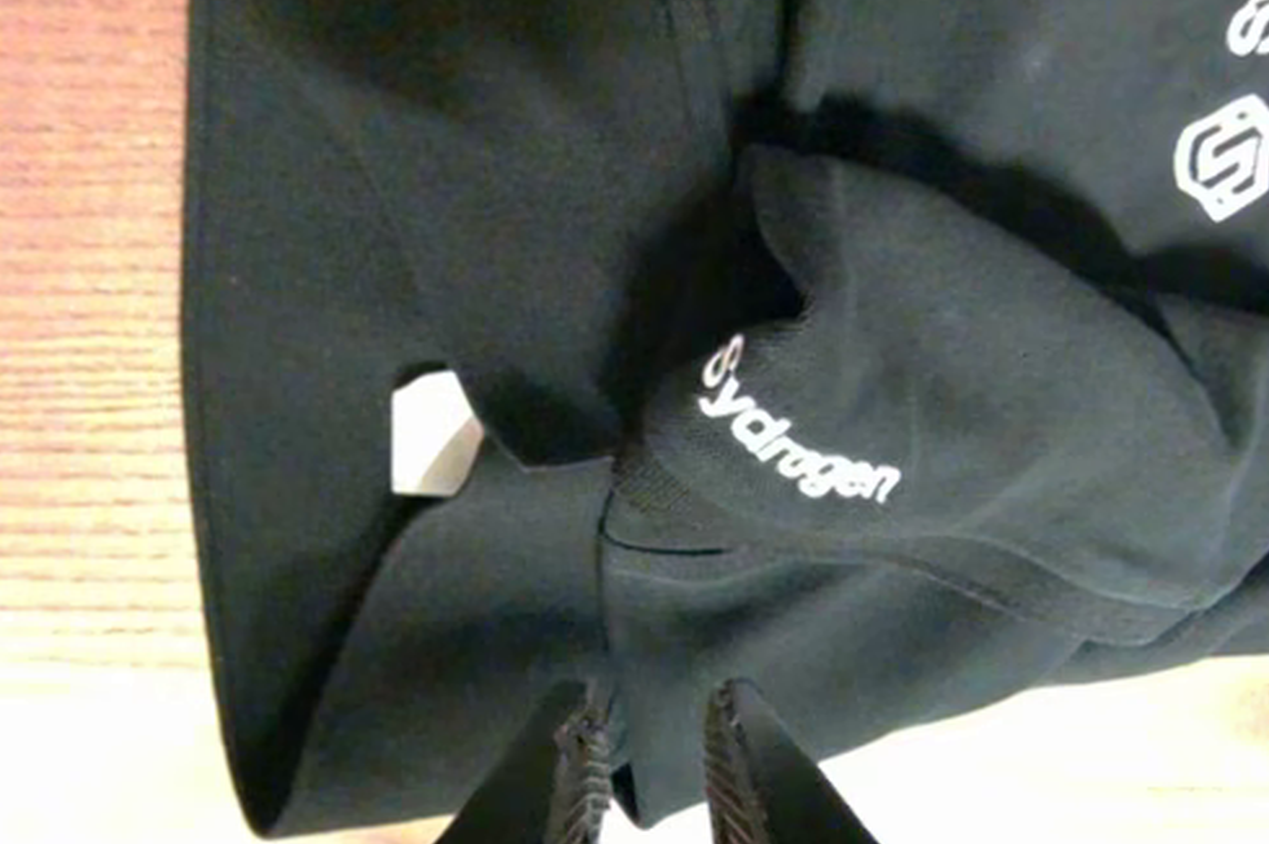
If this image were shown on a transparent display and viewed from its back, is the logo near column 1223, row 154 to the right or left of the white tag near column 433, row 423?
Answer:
left
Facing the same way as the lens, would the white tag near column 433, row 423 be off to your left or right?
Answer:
left
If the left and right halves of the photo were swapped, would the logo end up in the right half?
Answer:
no
